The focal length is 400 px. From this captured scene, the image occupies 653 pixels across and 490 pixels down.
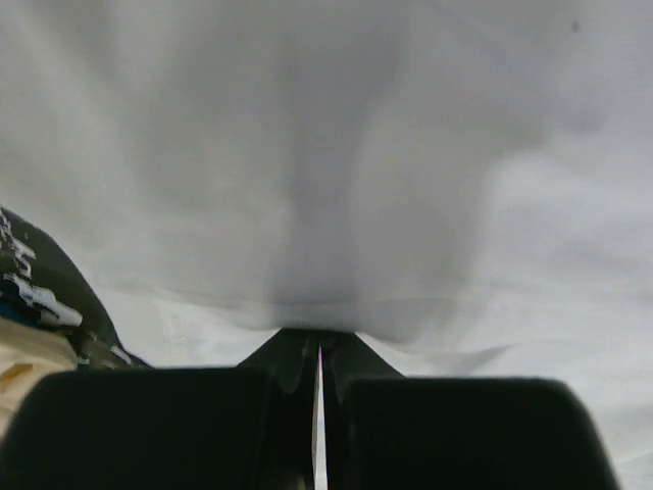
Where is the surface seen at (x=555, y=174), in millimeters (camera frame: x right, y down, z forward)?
(51, -17, 88)

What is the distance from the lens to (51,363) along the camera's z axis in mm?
192

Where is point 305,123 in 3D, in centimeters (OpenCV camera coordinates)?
(-0.5, -2.7, 8.6)

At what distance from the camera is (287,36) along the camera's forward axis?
74mm

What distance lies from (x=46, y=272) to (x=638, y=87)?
8.00 inches

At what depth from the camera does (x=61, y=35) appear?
8.5cm

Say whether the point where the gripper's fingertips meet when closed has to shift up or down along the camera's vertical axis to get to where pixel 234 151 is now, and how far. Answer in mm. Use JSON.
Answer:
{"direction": "up", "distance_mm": 43}

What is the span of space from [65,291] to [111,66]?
0.421ft

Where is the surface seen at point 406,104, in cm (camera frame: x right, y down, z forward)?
(1.6, -2.9, 8.1)

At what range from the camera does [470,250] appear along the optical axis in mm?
104

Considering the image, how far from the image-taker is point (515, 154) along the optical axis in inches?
3.38

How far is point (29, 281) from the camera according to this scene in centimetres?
17.4

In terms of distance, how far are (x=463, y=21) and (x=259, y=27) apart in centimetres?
3.7

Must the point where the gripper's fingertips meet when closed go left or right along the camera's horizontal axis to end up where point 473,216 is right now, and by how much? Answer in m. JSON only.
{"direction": "right", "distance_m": 0.038}

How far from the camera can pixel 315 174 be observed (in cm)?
9.4

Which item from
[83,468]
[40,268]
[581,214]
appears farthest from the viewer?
[40,268]

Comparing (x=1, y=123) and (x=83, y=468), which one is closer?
(x=83, y=468)

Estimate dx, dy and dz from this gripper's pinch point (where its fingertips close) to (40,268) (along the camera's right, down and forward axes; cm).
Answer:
(-11.9, -1.1, 1.6)

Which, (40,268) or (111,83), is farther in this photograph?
(40,268)

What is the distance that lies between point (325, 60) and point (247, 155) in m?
0.03

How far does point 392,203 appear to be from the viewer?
0.10 m

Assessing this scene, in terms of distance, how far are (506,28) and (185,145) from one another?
74 millimetres

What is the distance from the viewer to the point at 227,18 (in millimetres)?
74

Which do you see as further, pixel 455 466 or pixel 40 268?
pixel 40 268

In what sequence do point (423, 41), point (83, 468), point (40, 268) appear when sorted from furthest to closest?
point (40, 268), point (423, 41), point (83, 468)

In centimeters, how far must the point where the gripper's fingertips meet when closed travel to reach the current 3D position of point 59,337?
14.3
